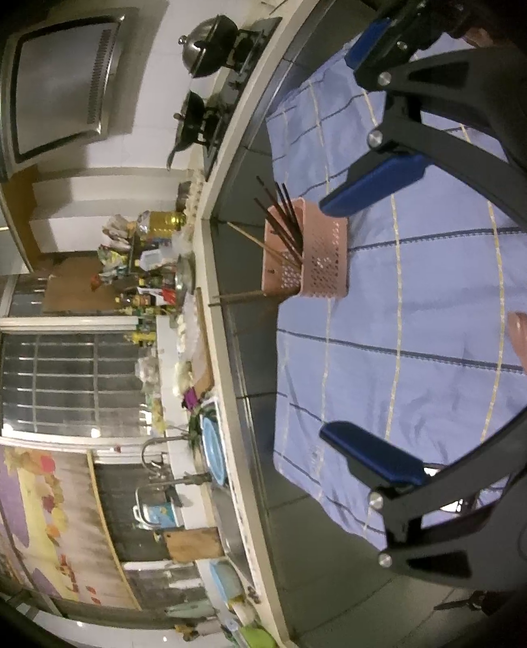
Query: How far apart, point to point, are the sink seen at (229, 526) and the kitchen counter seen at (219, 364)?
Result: 78.0cm
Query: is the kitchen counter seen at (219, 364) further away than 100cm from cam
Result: no
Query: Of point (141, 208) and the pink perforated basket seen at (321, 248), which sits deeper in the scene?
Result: point (141, 208)
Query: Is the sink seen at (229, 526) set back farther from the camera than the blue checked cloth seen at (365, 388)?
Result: yes
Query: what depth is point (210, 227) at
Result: 101.0cm
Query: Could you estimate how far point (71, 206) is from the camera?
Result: 105.2cm
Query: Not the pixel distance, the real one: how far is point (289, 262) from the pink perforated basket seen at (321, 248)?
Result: 8.1cm
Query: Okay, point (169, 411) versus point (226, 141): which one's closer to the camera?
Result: point (226, 141)
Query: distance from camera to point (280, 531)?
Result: 57.8cm
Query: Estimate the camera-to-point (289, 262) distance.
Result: 44.9cm
